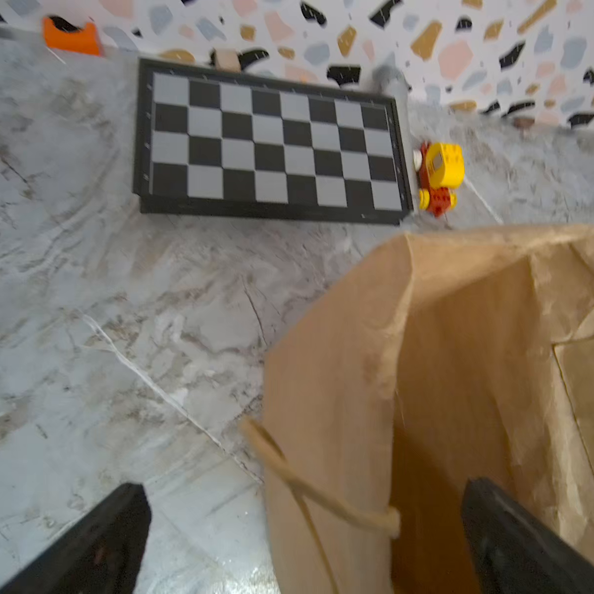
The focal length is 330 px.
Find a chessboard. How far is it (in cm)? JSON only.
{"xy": [248, 145], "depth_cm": 41.6}
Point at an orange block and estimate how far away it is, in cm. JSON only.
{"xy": [79, 42], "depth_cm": 42.9}
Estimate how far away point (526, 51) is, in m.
0.524
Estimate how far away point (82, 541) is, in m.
0.069
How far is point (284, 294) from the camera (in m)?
0.425
